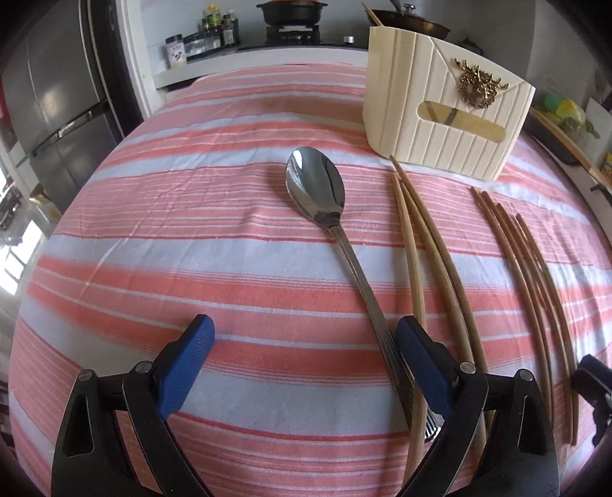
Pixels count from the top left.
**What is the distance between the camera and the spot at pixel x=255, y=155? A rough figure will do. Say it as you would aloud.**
twenty centimetres

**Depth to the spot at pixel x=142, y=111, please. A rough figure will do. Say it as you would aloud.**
forty-seven centimetres

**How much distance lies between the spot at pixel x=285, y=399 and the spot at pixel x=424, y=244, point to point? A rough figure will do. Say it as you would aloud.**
twelve centimetres

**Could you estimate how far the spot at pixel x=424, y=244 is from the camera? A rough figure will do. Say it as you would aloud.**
fourteen centimetres

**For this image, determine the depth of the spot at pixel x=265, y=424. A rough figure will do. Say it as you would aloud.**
eight centimetres

